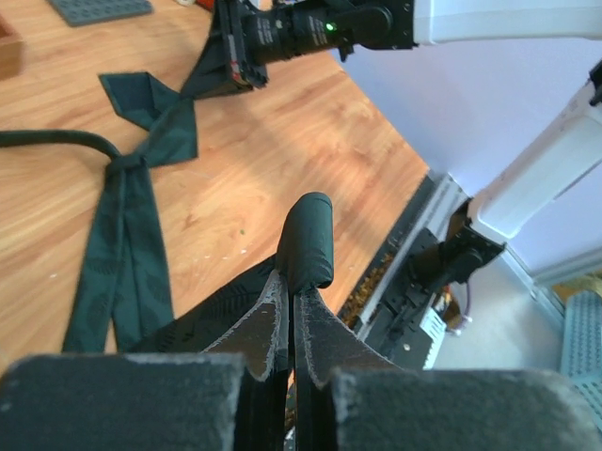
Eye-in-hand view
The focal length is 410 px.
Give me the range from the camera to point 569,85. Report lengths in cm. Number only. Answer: 67.7
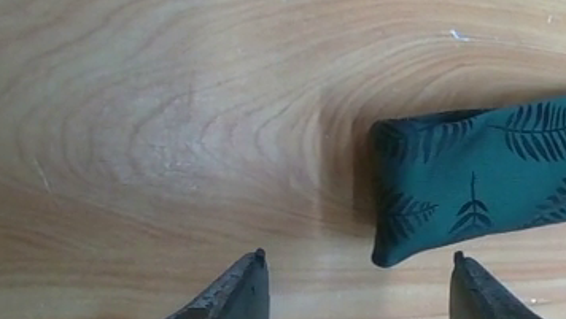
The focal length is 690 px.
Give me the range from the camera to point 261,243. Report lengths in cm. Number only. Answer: 17.0
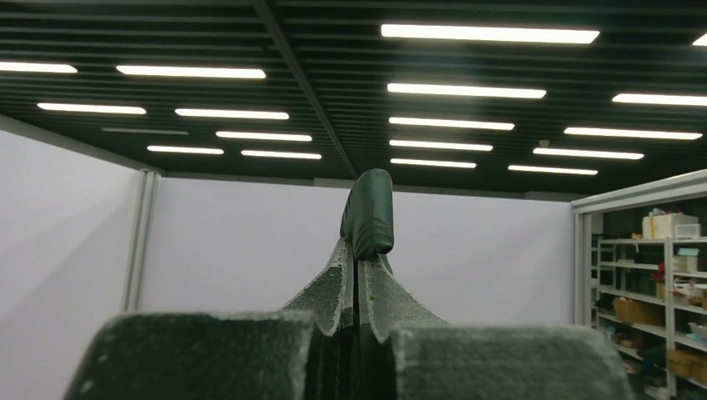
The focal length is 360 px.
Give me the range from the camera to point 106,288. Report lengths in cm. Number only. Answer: 83.0
